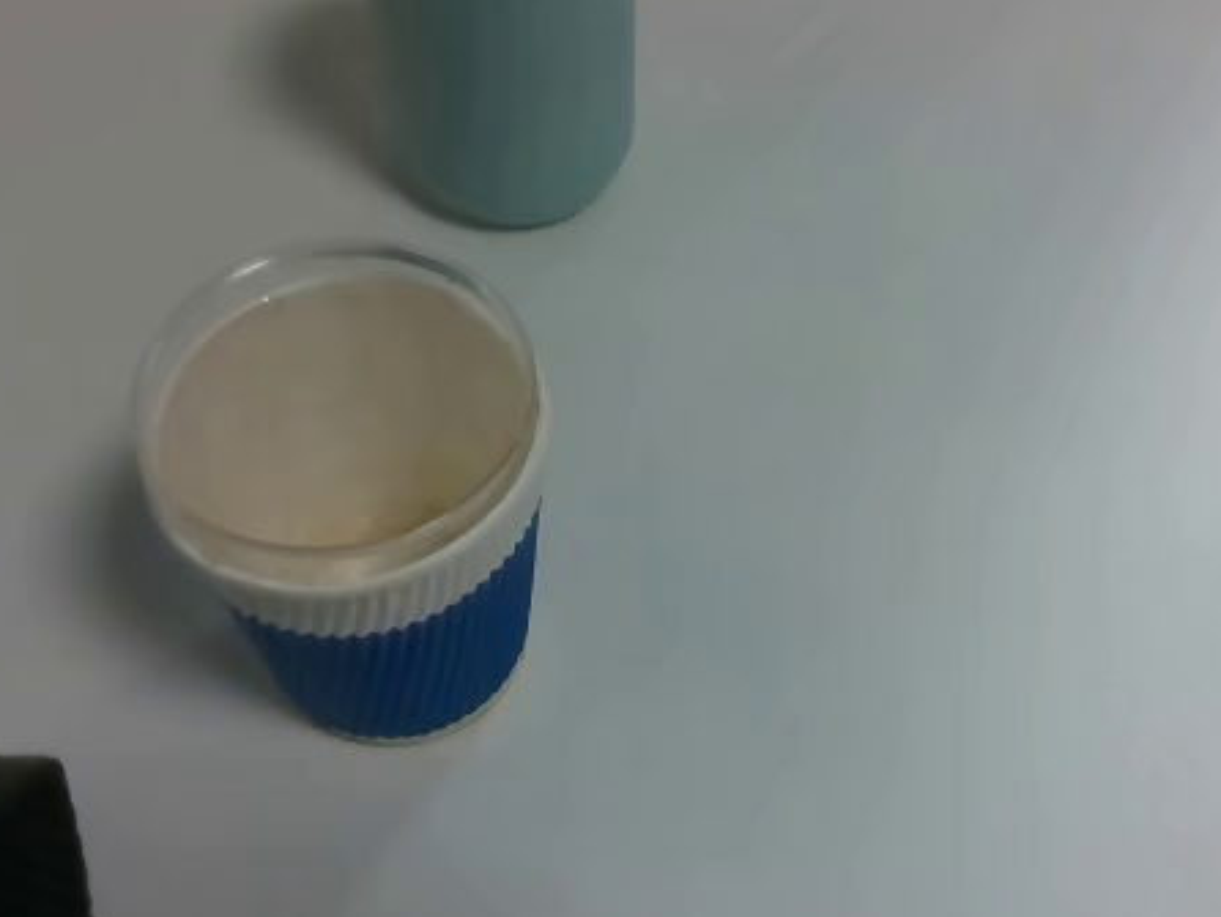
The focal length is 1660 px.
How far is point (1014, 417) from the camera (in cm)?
43.4
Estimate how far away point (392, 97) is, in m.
0.432
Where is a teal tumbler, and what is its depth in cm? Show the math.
Location: (496, 9)
Edges: (376, 23), (633, 23)
Size in the image = 633 - 376 = 257 px
True size ~ 6.4 cm
Depth = focal length * true size / size in the image = 1660 * 6.4 / 257 = 41.3 cm
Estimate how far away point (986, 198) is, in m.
0.484
